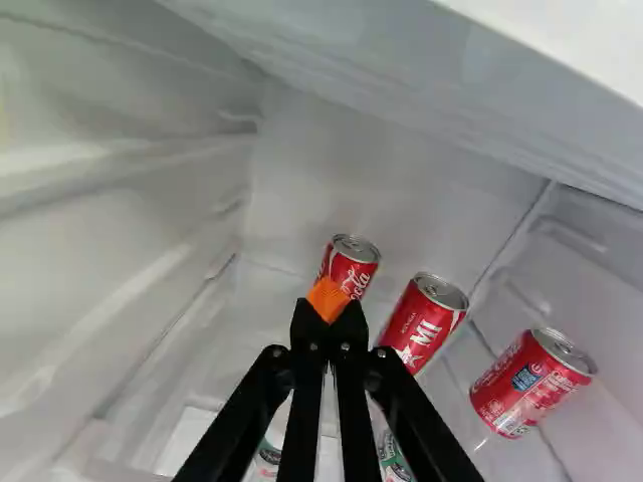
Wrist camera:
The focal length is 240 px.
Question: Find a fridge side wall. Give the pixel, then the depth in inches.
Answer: (121,261), 5 inches

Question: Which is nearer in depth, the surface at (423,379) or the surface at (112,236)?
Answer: The surface at (112,236).

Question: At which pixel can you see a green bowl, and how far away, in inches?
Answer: Not visible.

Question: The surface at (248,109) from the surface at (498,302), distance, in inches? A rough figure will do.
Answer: 16 inches.

